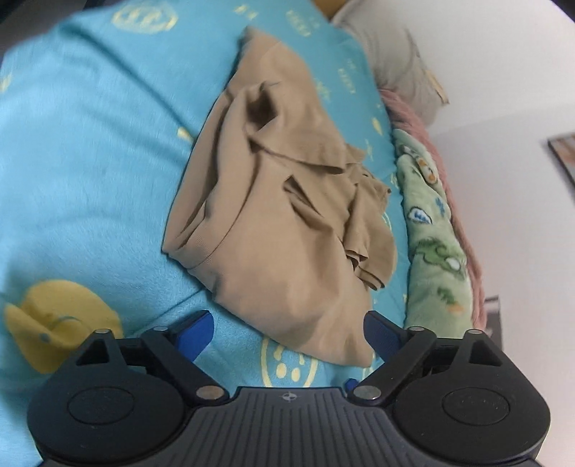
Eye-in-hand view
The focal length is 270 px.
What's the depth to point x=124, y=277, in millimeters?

It's 131 millimeters away.

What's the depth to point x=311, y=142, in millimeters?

Close to 214 millimeters.

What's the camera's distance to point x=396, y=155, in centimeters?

I'd estimate 79.4 centimeters.

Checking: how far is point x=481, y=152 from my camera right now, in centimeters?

Point x=481, y=152 sits about 99.9 centimeters away.

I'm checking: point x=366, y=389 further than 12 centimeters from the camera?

No.

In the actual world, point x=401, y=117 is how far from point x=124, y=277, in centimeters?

Around 101.1 centimeters.

